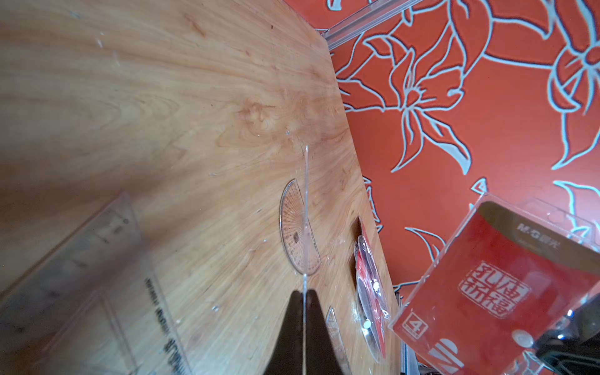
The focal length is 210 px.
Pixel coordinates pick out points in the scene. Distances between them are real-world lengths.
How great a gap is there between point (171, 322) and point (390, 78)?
591mm

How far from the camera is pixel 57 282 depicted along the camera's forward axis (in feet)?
0.243

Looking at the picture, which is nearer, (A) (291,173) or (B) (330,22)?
(A) (291,173)

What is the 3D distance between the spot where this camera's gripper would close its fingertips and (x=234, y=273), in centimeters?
6.5

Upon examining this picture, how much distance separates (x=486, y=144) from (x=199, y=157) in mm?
603

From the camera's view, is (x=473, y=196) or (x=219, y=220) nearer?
(x=219, y=220)

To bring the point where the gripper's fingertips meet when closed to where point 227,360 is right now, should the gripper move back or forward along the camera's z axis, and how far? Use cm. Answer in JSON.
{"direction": "forward", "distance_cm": 2.8}

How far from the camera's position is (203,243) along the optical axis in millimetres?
125

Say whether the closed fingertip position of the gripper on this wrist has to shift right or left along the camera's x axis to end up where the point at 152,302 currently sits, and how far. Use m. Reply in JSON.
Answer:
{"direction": "left", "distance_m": 0.070}

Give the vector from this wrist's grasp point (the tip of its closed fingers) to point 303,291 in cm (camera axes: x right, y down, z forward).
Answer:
(0.0, 5.0, 11.0)

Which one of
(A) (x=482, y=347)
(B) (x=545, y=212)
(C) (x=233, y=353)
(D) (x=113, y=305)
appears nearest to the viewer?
(D) (x=113, y=305)

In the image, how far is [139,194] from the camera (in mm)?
101

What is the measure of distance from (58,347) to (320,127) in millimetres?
322

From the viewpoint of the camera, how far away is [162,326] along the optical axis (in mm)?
98

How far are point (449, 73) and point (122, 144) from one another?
600 millimetres

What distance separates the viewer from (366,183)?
621 millimetres

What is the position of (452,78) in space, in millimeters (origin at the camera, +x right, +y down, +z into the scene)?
(337, -219, 477)

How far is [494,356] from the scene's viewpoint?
0.581 ft

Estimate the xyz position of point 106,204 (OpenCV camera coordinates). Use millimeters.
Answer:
(-85, 9, 90)

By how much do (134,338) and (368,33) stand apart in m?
0.631

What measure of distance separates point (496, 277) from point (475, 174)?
43.0 centimetres

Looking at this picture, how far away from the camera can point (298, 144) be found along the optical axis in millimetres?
261

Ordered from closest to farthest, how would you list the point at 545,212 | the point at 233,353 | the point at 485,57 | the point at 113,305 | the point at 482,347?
the point at 113,305 < the point at 233,353 < the point at 482,347 < the point at 485,57 < the point at 545,212

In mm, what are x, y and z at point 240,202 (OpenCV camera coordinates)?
(-47, 15, 157)

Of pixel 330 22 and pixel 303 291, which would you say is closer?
pixel 303 291

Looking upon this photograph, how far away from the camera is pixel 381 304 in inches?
14.94

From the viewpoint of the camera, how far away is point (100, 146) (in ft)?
0.302
